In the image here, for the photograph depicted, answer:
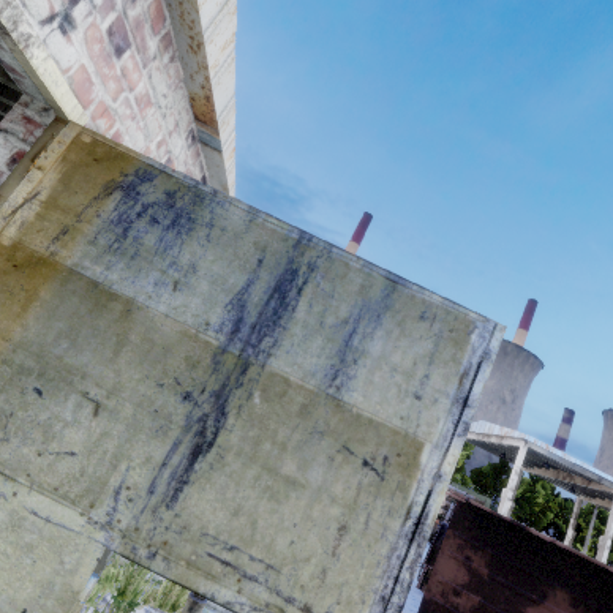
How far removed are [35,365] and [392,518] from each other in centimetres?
190

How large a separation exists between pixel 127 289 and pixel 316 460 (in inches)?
51.6

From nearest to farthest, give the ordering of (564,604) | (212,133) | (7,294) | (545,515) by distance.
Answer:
(7,294) < (212,133) < (564,604) < (545,515)

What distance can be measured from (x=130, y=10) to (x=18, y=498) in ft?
8.71

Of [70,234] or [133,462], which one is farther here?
[70,234]

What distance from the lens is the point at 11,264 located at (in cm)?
279

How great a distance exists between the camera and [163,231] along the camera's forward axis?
283 centimetres

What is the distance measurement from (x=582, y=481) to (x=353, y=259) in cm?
3999

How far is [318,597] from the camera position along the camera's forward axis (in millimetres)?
2432

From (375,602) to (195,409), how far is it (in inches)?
48.6

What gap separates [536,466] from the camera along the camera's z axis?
40909 millimetres

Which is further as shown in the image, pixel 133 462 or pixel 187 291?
pixel 187 291

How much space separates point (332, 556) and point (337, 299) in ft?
4.07

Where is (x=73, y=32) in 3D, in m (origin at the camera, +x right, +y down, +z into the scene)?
(-1.19, -1.42, 2.67)

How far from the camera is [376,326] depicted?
8.88ft

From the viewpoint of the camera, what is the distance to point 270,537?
249cm

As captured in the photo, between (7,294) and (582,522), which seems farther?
(582,522)

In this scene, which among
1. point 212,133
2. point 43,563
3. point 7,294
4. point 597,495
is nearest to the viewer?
point 43,563

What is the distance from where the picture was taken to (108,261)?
9.17 feet

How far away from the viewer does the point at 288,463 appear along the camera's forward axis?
2.56 metres

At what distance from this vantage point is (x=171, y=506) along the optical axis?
8.30 feet

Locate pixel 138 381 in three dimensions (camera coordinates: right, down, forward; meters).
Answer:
(-0.81, 0.36, 2.66)

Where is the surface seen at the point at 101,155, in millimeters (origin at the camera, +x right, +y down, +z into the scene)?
(-1130, -858, 2932)
